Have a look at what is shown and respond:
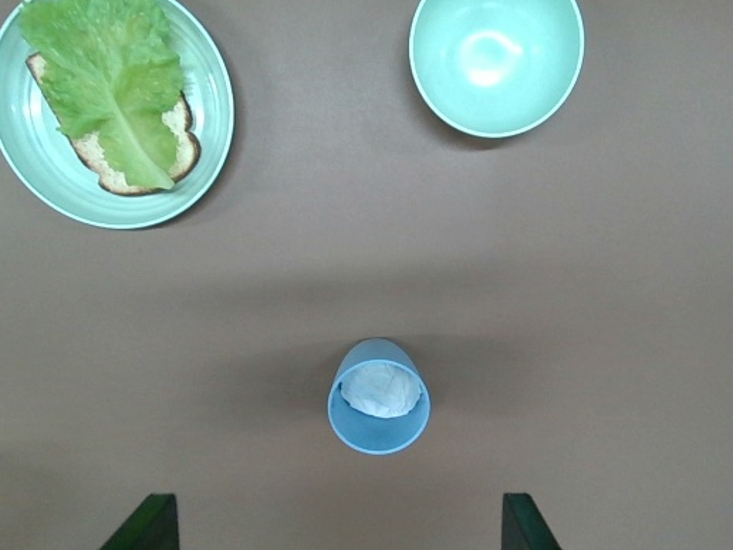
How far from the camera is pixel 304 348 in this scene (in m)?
0.522

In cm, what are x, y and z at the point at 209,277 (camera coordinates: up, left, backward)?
(-0.3, 14.4, -50.9)

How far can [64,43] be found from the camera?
1.477ft

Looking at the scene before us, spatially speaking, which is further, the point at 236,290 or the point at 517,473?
the point at 517,473

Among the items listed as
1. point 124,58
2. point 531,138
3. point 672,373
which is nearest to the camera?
point 124,58

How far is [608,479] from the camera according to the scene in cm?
54.7

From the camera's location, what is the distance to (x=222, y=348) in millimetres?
521

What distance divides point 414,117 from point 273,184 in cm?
13.8

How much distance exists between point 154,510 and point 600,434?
0.506 meters

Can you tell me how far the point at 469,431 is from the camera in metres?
0.537

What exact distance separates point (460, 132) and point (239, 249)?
225 mm

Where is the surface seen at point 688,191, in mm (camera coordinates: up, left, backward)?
(77, -296, -501)

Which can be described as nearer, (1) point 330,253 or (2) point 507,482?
(1) point 330,253

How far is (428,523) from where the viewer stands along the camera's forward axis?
0.553 m

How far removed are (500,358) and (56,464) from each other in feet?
1.472

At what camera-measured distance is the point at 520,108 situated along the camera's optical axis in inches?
18.28

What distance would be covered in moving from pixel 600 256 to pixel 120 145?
430 mm

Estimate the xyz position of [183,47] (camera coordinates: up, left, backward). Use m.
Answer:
(0.189, 0.152, -0.467)

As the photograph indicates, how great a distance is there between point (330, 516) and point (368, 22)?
0.469 metres

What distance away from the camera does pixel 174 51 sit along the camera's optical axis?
0.459m

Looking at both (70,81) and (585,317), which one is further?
(585,317)

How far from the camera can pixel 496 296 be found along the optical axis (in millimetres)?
515

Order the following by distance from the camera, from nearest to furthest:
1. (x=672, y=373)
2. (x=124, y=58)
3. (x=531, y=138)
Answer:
(x=124, y=58) < (x=531, y=138) < (x=672, y=373)
